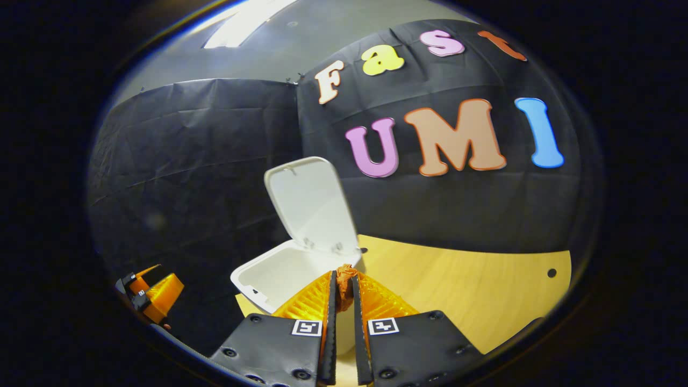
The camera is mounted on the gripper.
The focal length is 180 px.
(1) Judging by depth only, is the spot at <472, 206> nearer to the viewer than the spot at <250, 248>? (Y/N)
Solution: Y
(2) i need the depth for the spot at <281, 237>
Measure in cm. Use a full sentence.
Solution: The distance between the camera and the spot at <281, 237> comes out to 118.2 cm.
(3) I want to know how far the spot at <335, 82> is from the camera. Measure in cm. Use a full sentence.
Solution: The spot at <335, 82> is at a depth of 78.0 cm.
